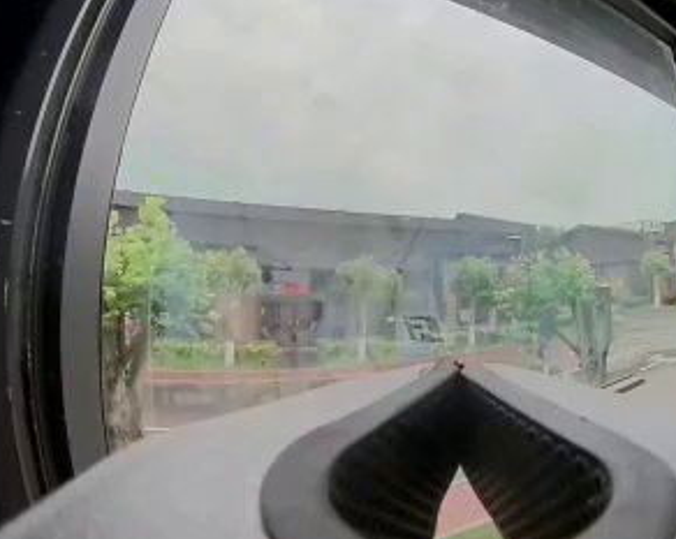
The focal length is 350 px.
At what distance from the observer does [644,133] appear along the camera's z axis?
0.352 m

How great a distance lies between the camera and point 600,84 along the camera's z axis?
1.098 feet

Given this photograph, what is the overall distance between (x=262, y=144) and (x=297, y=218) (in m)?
0.063

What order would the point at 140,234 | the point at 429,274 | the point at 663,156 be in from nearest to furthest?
the point at 140,234, the point at 429,274, the point at 663,156

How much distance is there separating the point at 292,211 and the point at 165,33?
0.580ft

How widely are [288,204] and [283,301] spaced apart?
0.239 ft

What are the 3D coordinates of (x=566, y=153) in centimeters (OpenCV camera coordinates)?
(25.7, -12.8, 32.5)

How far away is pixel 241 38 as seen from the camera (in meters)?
0.258

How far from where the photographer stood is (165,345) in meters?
0.261

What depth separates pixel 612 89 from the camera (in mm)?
339

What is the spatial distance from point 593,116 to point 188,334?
493 millimetres

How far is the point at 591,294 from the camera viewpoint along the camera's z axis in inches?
13.14

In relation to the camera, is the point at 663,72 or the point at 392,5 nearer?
the point at 392,5

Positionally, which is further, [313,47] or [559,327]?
[559,327]

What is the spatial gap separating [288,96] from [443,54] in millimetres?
162

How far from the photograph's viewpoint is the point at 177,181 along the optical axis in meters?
0.256

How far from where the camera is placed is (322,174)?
0.277 metres

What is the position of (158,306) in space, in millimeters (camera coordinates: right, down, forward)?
(-129, 29, 259)

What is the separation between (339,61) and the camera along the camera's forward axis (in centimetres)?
27.5

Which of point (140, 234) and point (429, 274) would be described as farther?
point (429, 274)

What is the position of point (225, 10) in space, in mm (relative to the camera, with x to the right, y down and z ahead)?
(-109, -208, 253)

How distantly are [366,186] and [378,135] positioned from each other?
47 mm

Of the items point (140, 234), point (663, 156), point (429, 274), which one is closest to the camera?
point (140, 234)
